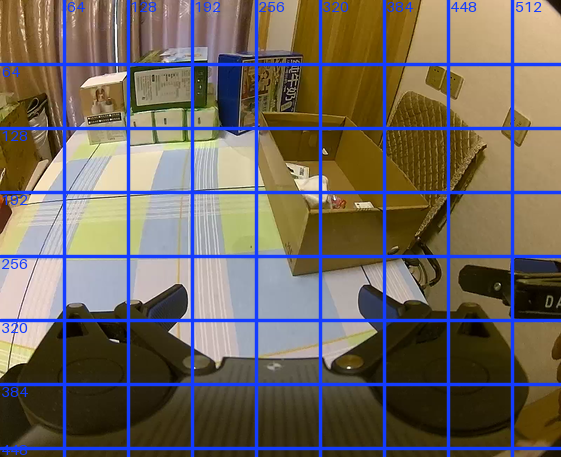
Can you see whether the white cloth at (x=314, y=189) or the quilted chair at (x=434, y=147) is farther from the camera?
The quilted chair is the farther one.
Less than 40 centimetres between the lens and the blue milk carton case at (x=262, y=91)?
no
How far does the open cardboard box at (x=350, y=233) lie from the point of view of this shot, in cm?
35.2 centimetres or so.
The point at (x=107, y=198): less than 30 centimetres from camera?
no
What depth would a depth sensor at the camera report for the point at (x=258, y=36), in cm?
I'd estimate 101.4 centimetres.
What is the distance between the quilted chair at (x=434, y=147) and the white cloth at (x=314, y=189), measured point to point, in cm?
That's roughly 65.6 centimetres.
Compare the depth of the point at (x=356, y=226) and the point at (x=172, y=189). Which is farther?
That's the point at (x=172, y=189).
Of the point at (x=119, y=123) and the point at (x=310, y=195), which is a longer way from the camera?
The point at (x=119, y=123) is farther.
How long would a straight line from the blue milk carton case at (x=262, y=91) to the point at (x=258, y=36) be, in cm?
About 60.8 centimetres apart.
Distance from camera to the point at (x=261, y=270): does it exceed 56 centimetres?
no
